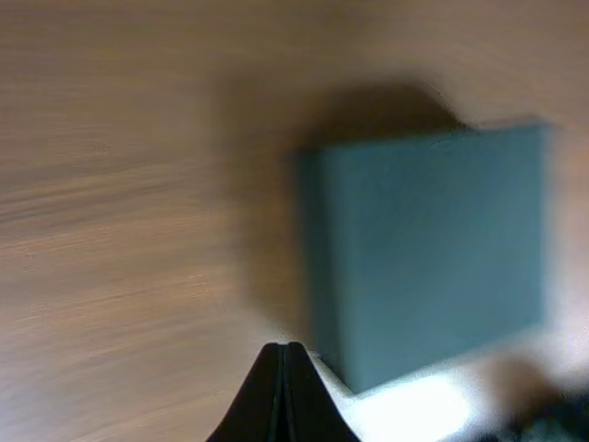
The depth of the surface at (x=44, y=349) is 28.5 centimetres.
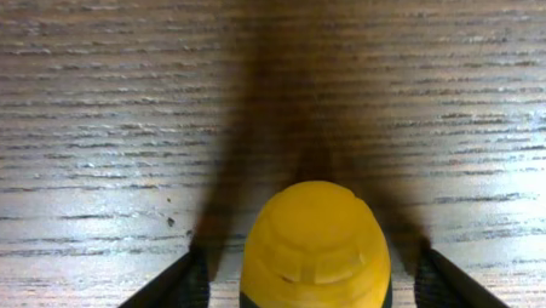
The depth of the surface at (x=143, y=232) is 9.6 centimetres.
